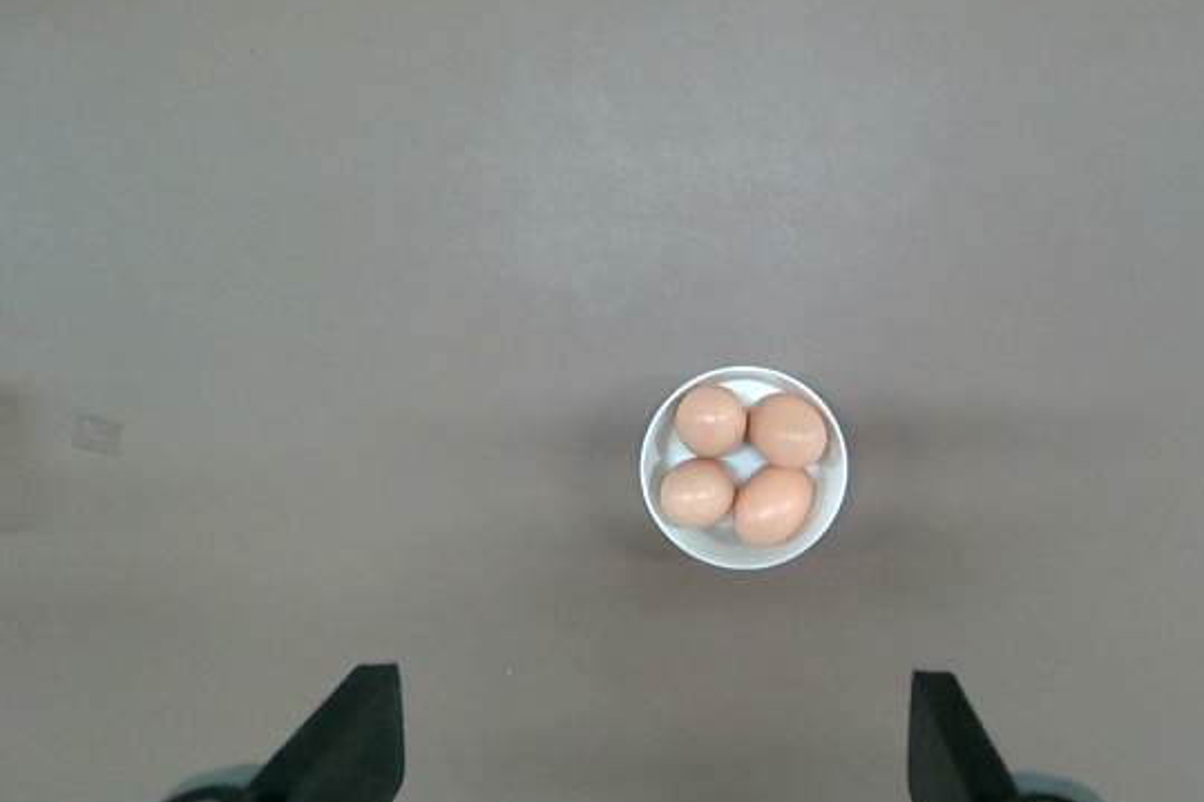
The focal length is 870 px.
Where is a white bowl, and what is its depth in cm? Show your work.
Position in the image: (718, 548)
Opposite edges: (642, 468), (847, 468)
Size in the image = 847 - 642 = 205 px
Actual size: about 12.0 cm
Distance = focal length * actual size / size in the image = 870 * 12.0 / 205 = 50.9 cm
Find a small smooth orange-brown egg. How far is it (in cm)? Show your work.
Position in the image: (776, 499)
Opposite edges: (736, 507), (811, 507)
Size in the image = 811 - 736 = 75 px
Actual size: about 4.4 cm
Distance = focal length * actual size / size in the image = 870 * 4.4 / 75 = 51.0 cm
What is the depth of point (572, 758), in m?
0.567
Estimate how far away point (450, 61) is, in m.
0.520
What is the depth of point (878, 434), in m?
0.541
